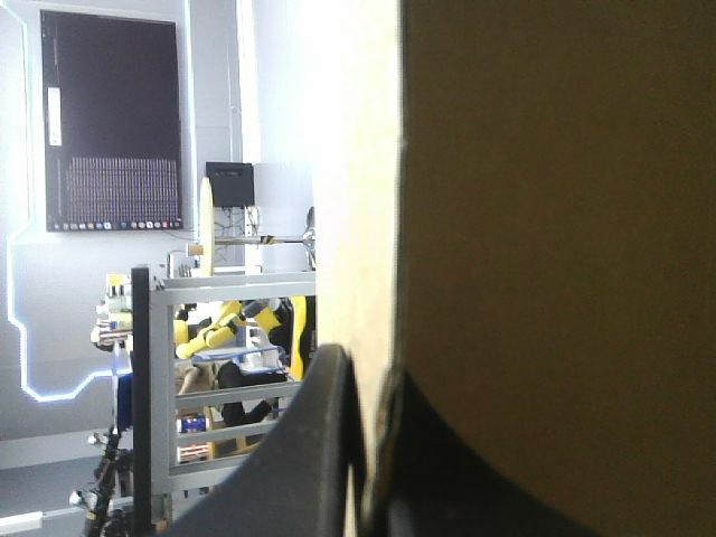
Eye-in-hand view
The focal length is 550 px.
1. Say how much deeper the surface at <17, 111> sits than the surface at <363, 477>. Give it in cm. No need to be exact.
Depth difference is 368 cm.
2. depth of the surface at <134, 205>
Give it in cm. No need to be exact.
400 cm.
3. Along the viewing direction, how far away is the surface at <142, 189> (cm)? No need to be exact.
Looks like 401 cm.
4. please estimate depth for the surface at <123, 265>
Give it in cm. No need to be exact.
It's 400 cm away.
